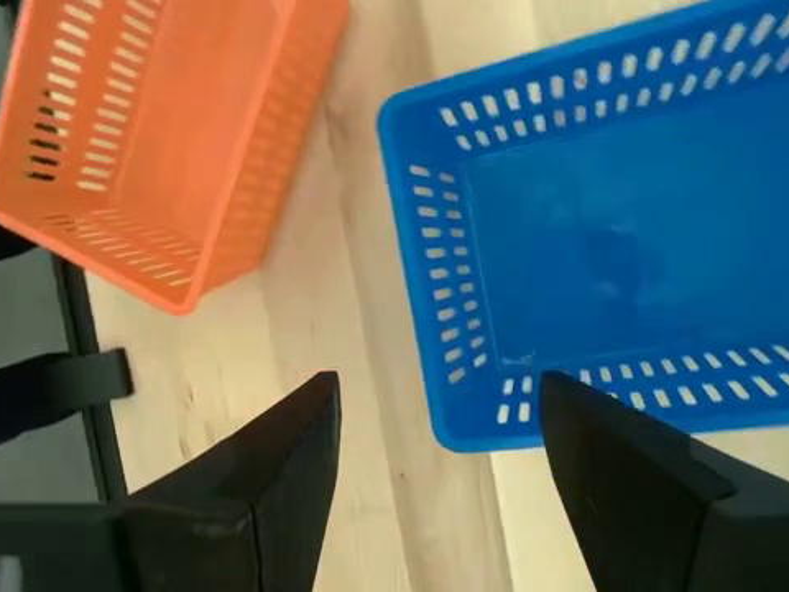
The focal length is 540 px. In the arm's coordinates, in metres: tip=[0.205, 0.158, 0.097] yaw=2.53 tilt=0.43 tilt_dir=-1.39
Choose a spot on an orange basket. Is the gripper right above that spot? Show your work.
Orange basket: pixel (161, 89)
Spot straight below the gripper: (510, 329)
Error right in the image ≈ -0.167 m
Error up in the image ≈ 0.110 m
Image right, in the arm's axes = (cos(yaw), sin(yaw)) = (cos(2.53), sin(2.53)) = (-0.819, 0.574)
Image up, in the arm's axes = (-sin(yaw), cos(yaw)) = (-0.574, -0.819)
Move = error right × image right + error up × image up = -0.167 × (-0.819, 0.574) + 0.110 × (-0.574, -0.819) = (0.074, -0.186) m
New position = tip + move = (0.205, 0.158) + (0.074, -0.186) = (0.279, -0.028) m
Distance to move = √(0.074² + (-0.186)²) = 0.200 m
Lined up (within 0.02 m)? 0.200 ≥ 0.02, so no
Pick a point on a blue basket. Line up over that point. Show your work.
Blue basket: pixel (658, 178)
Spot straight below the gripper: (510, 329)
Error right in the image ≈ 0.053 m
Error up in the image ≈ 0.058 m
Image right, in the arm's axes = (cos(yaw), sin(yaw)) = (cos(2.53), sin(2.53)) = (-0.819, 0.574)
Image up, in the arm's axes = (-sin(yaw), cos(yaw)) = (-0.574, -0.819)
Move = error right × image right + error up × image up = 0.053 × (-0.819, 0.574) + 0.058 × (-0.574, -0.819) = (-0.077, -0.017) m
New position = tip + move = (0.205, 0.158) + (-0.077, -0.017) = (0.128, 0.141) m
Distance to move = √((-0.077)² + (-0.017)²) = 0.079 m
Lined up already (within 0.02 m)? 0.079 ≥ 0.02, so no
